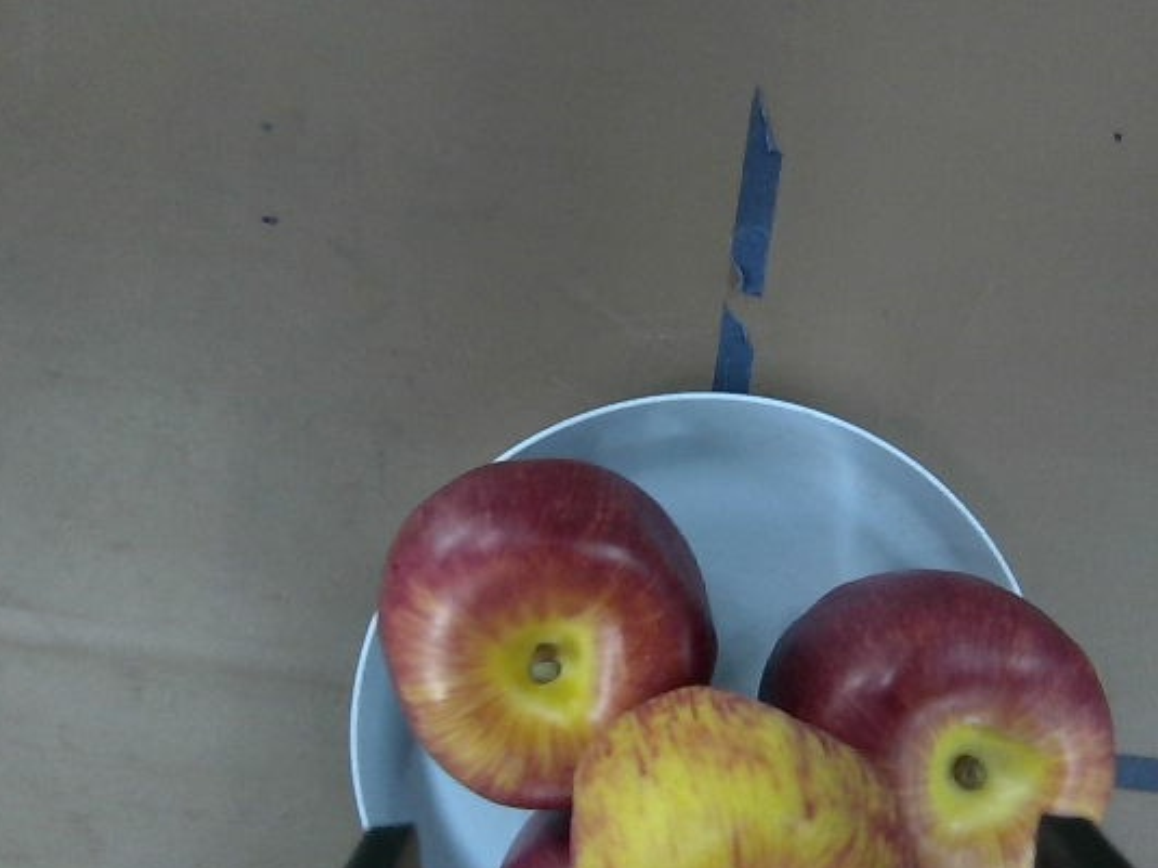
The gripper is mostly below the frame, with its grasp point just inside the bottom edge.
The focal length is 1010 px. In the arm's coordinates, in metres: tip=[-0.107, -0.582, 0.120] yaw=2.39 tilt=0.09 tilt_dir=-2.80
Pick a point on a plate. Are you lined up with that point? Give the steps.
Plate: at (795, 503)
Going straight down, the gripper lands at: (722, 847)
Error right in the image: about 0.031 m
Error up in the image: about 0.050 m
Image right, in the arm's axes = (cos(yaw), sin(yaw)) = (cos(2.39), sin(2.39)) = (-0.731, 0.683)
Image up, in the arm's axes = (-sin(yaw), cos(yaw)) = (-0.683, -0.731)
Move = error right * image right + error up * image up = 0.031 * (-0.731, 0.683) + 0.050 * (-0.683, -0.731) = (-0.057, -0.015) m
Target = tip + move = (-0.107, -0.582) + (-0.057, -0.015) = (-0.164, -0.597) m
Length of the move = sqrt((-0.057)^2 + (-0.015)^2) = 0.059 m
Lined up (within 0.02 m)? 0.059 >= 0.02, so no
